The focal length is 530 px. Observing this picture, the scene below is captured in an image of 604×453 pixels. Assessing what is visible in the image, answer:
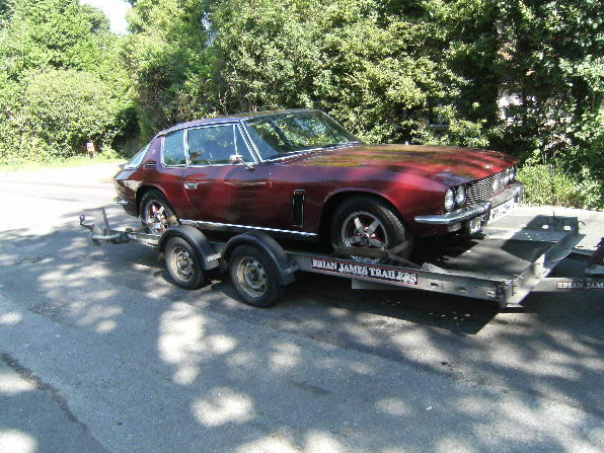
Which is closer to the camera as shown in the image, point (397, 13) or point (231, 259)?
point (231, 259)

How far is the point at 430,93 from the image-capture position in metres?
11.7

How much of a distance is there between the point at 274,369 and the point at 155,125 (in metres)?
17.6

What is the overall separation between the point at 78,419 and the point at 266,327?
1789 mm

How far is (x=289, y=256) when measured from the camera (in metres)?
5.10

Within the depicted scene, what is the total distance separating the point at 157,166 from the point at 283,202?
7.39 ft

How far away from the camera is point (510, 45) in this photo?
401 inches

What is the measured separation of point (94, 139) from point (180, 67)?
1397cm

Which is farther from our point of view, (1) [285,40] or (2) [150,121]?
(2) [150,121]

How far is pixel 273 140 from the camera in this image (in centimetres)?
561

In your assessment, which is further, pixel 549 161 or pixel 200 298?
pixel 549 161

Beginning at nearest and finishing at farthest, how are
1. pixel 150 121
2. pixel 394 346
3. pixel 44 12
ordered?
pixel 394 346 → pixel 150 121 → pixel 44 12

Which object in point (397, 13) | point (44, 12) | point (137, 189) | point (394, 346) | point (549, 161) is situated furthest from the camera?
point (44, 12)

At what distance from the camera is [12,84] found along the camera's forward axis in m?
29.3

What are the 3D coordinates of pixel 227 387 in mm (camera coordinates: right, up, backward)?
(-550, -1190, -3907)

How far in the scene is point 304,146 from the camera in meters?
5.75

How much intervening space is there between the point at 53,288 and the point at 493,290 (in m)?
5.38

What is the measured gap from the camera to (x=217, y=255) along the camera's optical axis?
5.62 meters

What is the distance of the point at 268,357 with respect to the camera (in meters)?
4.34

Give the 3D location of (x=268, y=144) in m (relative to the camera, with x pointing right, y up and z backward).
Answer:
(-0.36, 0.86, -5.53)

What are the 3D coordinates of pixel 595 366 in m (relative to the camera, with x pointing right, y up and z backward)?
(2.08, -0.99, -3.74)

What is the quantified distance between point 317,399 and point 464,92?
31.0ft

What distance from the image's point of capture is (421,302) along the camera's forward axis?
515 cm
